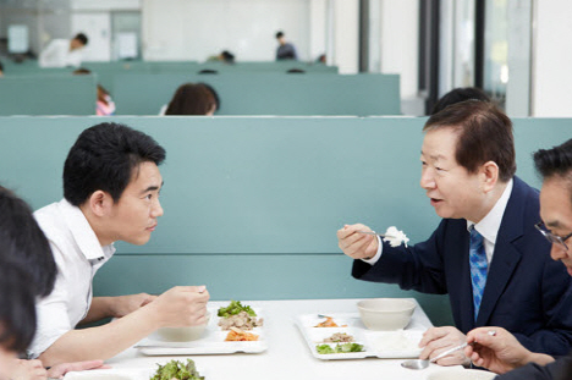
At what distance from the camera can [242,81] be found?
212 inches

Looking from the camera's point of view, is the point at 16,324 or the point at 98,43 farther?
the point at 98,43

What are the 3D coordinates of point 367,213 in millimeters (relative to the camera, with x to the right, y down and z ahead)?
(234, 67, 2404)

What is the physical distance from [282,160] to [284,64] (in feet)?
18.8

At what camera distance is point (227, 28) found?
1272cm

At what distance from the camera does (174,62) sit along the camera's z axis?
818 cm

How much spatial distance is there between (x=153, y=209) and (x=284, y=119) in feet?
1.80

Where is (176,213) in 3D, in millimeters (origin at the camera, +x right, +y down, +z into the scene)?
(-314, 67, 2391)

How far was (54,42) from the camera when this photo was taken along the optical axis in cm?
1249

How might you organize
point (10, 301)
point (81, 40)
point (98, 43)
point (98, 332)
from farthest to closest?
point (98, 43) → point (81, 40) → point (98, 332) → point (10, 301)

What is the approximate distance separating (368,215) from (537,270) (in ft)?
2.01

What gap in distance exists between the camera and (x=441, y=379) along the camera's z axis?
151cm

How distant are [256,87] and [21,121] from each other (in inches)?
122

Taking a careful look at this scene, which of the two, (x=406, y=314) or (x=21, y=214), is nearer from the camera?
(x=21, y=214)

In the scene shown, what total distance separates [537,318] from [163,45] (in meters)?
11.3

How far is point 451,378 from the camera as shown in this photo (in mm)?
1514

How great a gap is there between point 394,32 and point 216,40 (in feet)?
20.2

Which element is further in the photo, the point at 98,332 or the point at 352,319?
the point at 352,319

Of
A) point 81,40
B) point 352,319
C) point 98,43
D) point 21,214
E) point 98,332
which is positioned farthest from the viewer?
point 98,43

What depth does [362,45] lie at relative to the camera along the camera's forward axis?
389 inches

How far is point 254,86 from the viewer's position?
17.7 ft

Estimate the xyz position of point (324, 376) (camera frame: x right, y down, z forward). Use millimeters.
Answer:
(78, 377, 1681)

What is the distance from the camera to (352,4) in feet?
32.5
